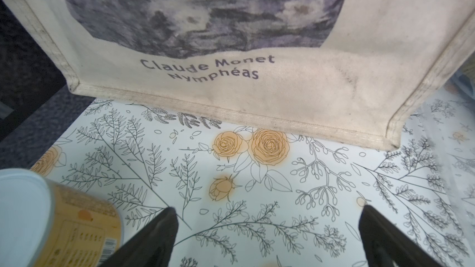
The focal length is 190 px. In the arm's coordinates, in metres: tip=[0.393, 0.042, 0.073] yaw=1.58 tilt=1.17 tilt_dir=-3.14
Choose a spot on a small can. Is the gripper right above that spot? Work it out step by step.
Small can: pixel (53, 226)
Spot straight below the gripper: (264, 234)
Gap right in the picture ~ -0.105 m
Gap up in the picture ~ -0.005 m (measured parallel to the ground, though from here the point appears above the landing spot)
Picture right, in the arm's axes = (cos(yaw), sin(yaw)) = (cos(1.58), sin(1.58)) = (-0.009, 1.000)
Picture up, in the arm's axes = (-sin(yaw), cos(yaw)) = (-1.000, -0.009)
Move = gap right * picture right + gap up * picture up = -0.105 * (-0.009, 1.000) + (-0.005) * (-1.000, -0.009) = (0.006, -0.105) m
Target = tip + move = (0.393, 0.042) + (0.006, -0.105) = (0.399, -0.063) m
Distance to move = sqrt(0.006**2 + (-0.105)**2) = 0.105 m
Lined up (within 0.02 m)? 0.105 >= 0.02, so no
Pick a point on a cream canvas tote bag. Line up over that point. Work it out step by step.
Cream canvas tote bag: pixel (256, 30)
Spot straight below the gripper: (264, 234)
Gap right in the picture ~ -0.005 m
Gap up in the picture ~ 0.079 m
Picture right, in the arm's axes = (cos(yaw), sin(yaw)) = (cos(1.58), sin(1.58)) = (-0.009, 1.000)
Picture up, in the arm's axes = (-sin(yaw), cos(yaw)) = (-1.000, -0.009)
Move = gap right * picture right + gap up * picture up = -0.005 * (-0.009, 1.000) + 0.079 * (-1.000, -0.009) = (-0.079, -0.006) m
Target = tip + move = (0.393, 0.042) + (-0.079, -0.006) = (0.314, 0.036) m
Distance to move = sqrt((-0.079)**2 + (-0.006)**2) = 0.079 m
Already lined up (within 0.02 m)? 0.079 >= 0.02, so no
